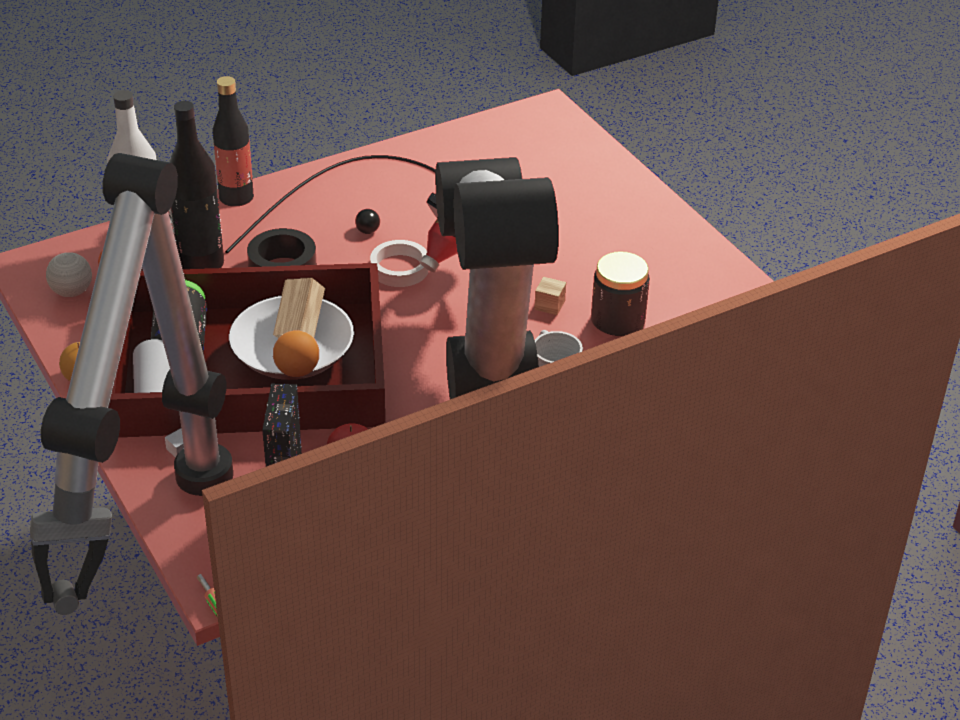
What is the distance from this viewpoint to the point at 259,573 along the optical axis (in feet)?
6.54

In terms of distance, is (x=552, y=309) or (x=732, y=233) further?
(x=732, y=233)

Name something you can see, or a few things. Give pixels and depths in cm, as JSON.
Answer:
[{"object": "ball", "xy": [68, 274], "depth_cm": 270.5}]

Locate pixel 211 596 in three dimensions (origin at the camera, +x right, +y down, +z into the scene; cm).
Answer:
(-35.3, 31.0, 225.4)

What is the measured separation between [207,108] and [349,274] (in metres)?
2.23

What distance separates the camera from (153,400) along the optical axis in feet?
8.09

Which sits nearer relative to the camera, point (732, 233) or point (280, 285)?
point (280, 285)

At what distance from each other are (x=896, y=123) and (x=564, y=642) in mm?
2812

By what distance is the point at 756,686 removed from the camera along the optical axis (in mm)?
2767

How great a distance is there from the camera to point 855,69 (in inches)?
197.23

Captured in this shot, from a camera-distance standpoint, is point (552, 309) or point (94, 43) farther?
point (94, 43)

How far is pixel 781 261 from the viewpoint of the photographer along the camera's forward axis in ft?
14.11

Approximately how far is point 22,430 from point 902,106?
2604 millimetres

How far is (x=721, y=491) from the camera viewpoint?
2382 mm

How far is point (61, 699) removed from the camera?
3.23 m

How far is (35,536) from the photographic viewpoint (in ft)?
6.54

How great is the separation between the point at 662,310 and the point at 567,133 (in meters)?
0.53

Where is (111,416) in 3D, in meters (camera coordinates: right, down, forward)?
(-0.419, 0.064, 1.952)
